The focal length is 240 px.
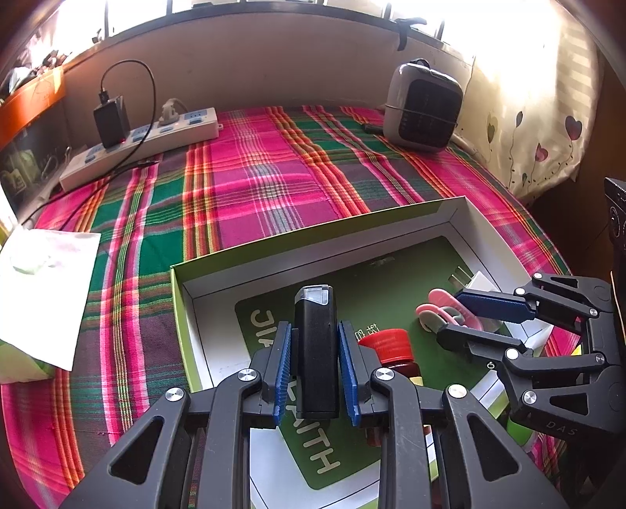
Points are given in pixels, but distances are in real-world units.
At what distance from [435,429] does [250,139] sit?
33.0 centimetres

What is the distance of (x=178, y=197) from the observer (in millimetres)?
192

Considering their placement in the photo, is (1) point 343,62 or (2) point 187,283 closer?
(2) point 187,283

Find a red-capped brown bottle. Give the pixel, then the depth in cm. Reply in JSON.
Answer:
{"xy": [387, 349], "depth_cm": 10.7}

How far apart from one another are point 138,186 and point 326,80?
39.5 centimetres

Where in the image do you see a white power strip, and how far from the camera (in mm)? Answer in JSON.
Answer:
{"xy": [176, 136], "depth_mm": 242}

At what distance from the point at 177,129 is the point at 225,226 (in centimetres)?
19.1

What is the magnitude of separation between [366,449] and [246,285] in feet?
0.40

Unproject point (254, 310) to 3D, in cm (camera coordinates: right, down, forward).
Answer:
(-3.5, 2.7, 14.1)

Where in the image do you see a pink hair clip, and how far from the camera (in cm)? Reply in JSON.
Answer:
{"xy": [446, 309], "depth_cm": 13.9}

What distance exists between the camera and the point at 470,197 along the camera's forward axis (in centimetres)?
26.4

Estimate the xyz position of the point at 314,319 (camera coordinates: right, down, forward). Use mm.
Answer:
(1, 26, 114)

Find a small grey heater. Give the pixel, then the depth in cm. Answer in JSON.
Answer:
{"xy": [421, 106], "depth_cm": 25.6}

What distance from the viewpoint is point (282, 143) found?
0.27 metres

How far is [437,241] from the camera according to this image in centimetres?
19.5

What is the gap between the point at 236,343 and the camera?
127mm

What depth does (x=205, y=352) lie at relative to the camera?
4.78 inches

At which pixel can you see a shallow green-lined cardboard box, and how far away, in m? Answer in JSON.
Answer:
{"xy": [313, 231], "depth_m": 0.142}

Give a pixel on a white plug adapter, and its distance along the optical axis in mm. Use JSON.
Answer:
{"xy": [479, 282], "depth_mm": 149}

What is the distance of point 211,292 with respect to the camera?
0.14m

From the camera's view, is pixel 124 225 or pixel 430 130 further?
pixel 430 130

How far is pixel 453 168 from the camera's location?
311 mm

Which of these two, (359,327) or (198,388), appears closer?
(198,388)
